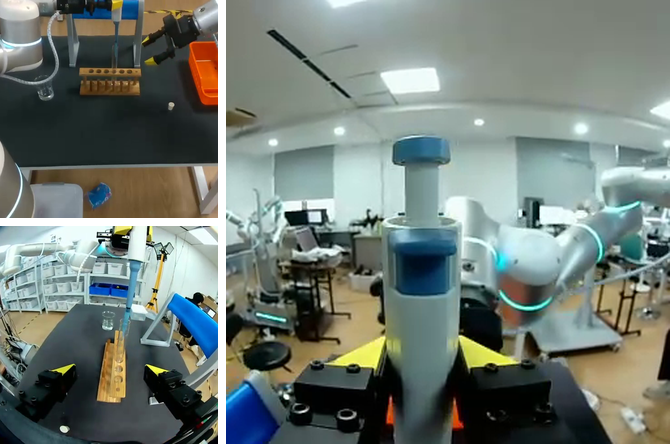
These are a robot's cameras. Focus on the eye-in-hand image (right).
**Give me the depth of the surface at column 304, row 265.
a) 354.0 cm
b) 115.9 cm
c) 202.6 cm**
c) 202.6 cm

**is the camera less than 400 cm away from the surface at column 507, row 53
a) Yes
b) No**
a) Yes

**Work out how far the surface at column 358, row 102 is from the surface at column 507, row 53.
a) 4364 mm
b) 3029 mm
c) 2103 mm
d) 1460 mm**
c) 2103 mm

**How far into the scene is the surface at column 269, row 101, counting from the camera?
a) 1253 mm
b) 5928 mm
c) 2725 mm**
c) 2725 mm

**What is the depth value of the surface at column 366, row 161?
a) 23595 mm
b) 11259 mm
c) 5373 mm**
c) 5373 mm

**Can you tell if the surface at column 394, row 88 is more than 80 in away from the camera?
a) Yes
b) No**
a) Yes

